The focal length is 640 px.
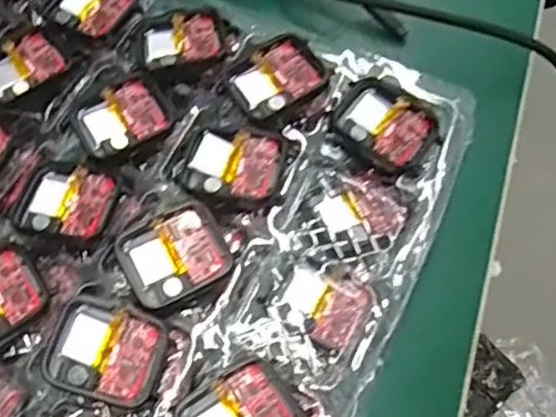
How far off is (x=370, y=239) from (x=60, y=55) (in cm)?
17.1

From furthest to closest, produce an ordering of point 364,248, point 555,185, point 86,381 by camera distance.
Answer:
point 555,185, point 364,248, point 86,381

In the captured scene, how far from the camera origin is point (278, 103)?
29.0 cm

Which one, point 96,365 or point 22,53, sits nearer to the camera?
point 96,365

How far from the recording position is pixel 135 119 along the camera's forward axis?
289mm

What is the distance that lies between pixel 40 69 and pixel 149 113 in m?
0.059

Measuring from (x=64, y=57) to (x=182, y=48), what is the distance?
2.26 inches

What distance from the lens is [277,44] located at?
0.306m

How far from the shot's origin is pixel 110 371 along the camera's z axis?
235 millimetres

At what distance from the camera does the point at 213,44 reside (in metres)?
0.310

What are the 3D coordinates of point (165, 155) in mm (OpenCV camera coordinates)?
(-51, -24, 287)

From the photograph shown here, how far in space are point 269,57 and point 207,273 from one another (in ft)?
0.363

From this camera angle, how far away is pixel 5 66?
0.300m

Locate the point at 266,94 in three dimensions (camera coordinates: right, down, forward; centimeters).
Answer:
(-0.6, -5.1, 29.4)

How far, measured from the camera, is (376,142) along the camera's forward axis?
291mm

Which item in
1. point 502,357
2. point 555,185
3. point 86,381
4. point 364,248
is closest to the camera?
point 86,381

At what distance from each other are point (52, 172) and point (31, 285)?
5.6cm

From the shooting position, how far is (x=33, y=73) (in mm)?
296

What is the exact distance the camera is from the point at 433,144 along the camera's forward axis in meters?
0.296

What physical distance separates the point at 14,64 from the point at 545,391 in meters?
0.910

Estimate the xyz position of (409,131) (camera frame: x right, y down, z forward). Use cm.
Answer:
(5.8, -3.4, 29.5)

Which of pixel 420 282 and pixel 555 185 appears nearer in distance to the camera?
pixel 420 282
